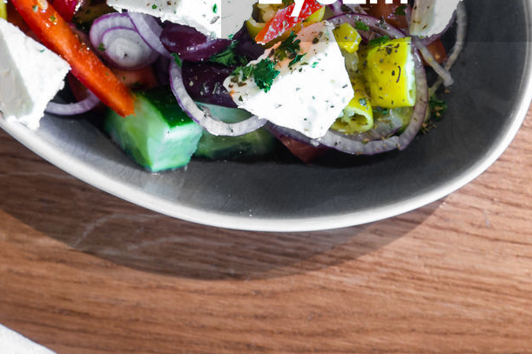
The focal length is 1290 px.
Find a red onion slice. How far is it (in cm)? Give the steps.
Position in the image: (380, 143)
Endpoints: (305, 143), (427, 90)
Apparent span = √((427 - 305)² + (143 - 90)²) = 133 px
True span ≈ 4.1 cm
Depth = focal length × true span / apparent span = 1290 × 4.1 / 133 = 39.8 cm
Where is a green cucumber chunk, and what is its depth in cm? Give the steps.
Position in the image: (156, 130)
Endpoints: (108, 110), (194, 147)
Apparent span = √((194 - 108)² + (147 - 110)²) = 94 px
True span ≈ 2.9 cm
Depth = focal length × true span / apparent span = 1290 × 2.9 / 94 = 39.8 cm
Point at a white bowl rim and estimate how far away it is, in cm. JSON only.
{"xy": [85, 170], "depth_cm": 37.8}
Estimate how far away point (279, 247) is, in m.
0.419
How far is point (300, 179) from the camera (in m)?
0.404
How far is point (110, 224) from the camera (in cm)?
41.7
